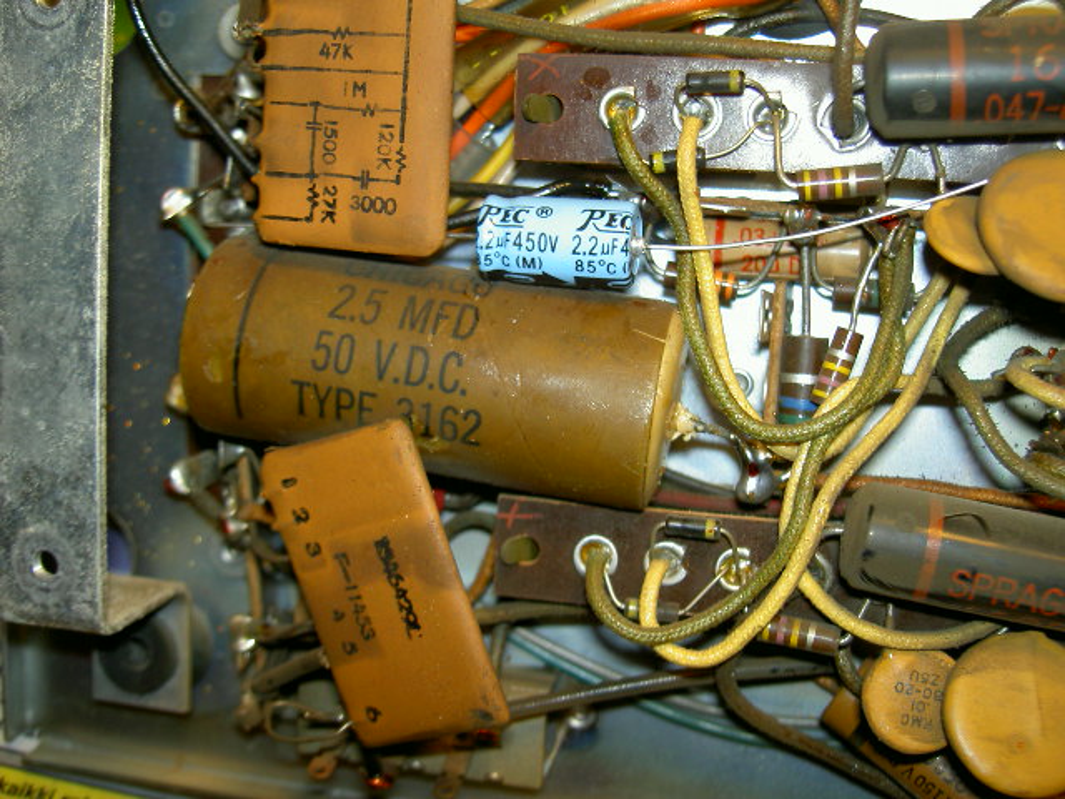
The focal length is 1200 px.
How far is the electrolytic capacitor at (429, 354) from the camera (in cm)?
15.0
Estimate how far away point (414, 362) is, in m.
0.14
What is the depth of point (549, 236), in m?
0.14
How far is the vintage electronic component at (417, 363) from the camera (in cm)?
15.0
